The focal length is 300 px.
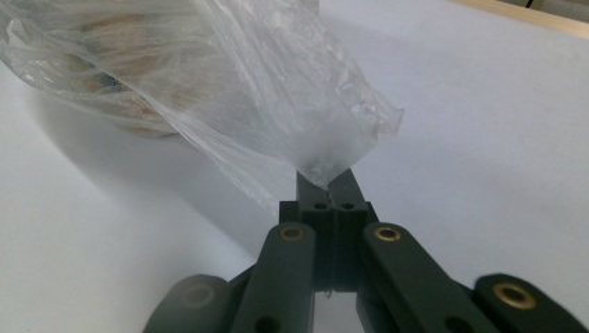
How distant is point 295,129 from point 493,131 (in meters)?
0.16

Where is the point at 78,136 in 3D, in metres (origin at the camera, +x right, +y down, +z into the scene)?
(-0.163, -0.022, 0.227)

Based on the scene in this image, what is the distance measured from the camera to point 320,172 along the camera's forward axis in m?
0.10

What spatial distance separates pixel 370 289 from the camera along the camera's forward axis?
0.07m

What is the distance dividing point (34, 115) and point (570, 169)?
15.12 inches

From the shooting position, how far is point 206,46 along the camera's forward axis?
0.493 ft

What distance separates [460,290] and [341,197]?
40mm

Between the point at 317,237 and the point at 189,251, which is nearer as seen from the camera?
the point at 317,237

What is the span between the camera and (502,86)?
0.22 metres

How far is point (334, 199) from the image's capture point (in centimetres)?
8.6

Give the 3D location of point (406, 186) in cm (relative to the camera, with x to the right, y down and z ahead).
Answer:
(6.7, 1.2, 17.9)

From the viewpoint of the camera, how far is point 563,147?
18.5 centimetres

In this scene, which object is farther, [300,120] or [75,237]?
[75,237]

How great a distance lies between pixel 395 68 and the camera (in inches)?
9.66

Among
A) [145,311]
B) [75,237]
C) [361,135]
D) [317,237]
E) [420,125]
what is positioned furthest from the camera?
[420,125]

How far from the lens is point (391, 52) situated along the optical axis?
0.26 metres

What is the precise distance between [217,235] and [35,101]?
0.22 meters

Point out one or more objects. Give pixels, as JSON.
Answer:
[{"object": "film", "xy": [306, 125]}]
